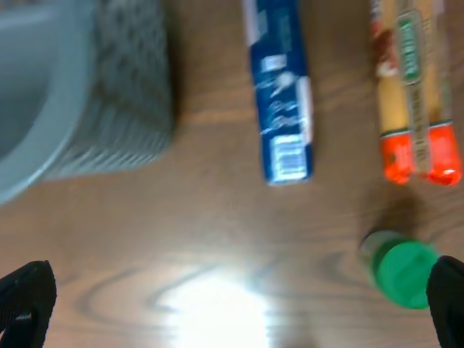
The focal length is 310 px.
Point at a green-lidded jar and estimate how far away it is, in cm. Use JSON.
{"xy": [403, 271], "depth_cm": 30.2}
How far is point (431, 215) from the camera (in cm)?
37.8
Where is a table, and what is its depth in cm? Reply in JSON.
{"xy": [245, 309], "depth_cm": 40.1}
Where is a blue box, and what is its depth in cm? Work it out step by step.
Pixel: (279, 92)
Edges: (255, 93), (309, 86)
Size in the image = √((309 − 255)² + (93 − 86)²) = 54 px
True size ≈ 5.8 cm
Distance = focal length × true size ÷ size in the image = 310 × 5.8 ÷ 54 = 33.3 cm
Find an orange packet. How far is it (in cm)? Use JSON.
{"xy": [415, 97], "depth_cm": 34.0}
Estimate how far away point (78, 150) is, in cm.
20.0
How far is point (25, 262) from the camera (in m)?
0.441
